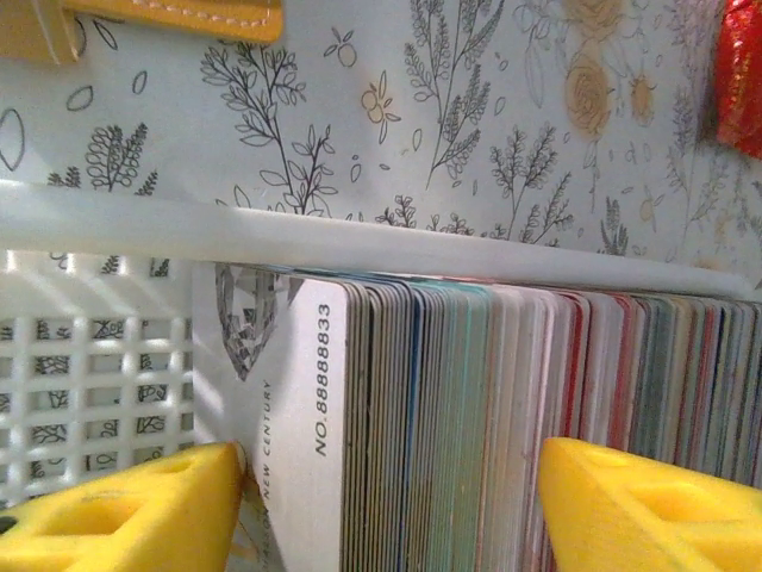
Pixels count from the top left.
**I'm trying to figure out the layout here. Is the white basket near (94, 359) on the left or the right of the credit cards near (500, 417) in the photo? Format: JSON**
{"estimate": "left"}

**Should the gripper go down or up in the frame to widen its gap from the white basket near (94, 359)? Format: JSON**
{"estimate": "down"}

